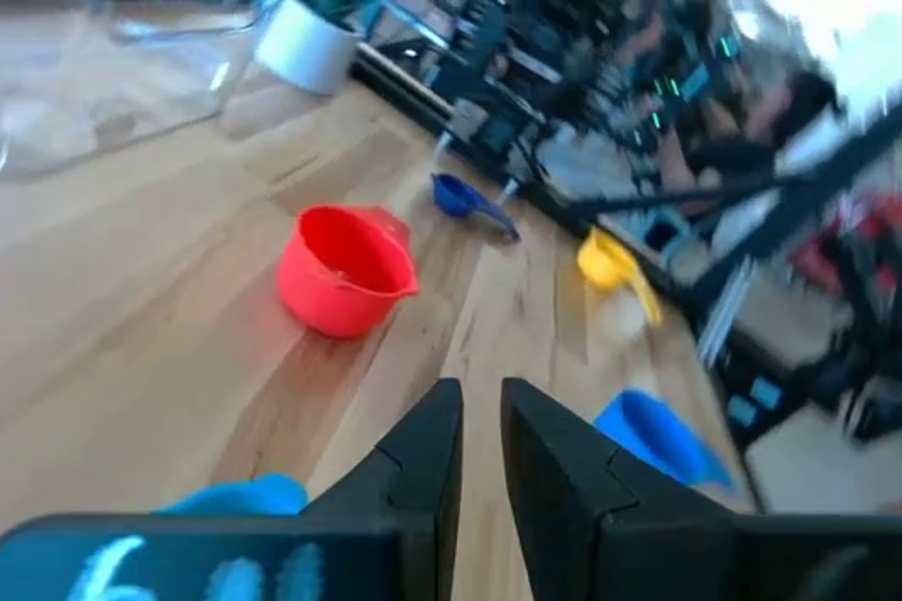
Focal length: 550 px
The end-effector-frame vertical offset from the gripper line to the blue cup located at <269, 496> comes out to 8.0 centimeters down.
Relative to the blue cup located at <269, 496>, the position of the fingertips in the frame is higher.
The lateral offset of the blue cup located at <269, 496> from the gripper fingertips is 7.2 centimeters to the left.
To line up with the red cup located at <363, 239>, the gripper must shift left.
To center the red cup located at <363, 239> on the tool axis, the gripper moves 6.0 centimeters to the left and 2.5 centimeters down.
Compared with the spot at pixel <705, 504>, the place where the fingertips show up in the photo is higher.
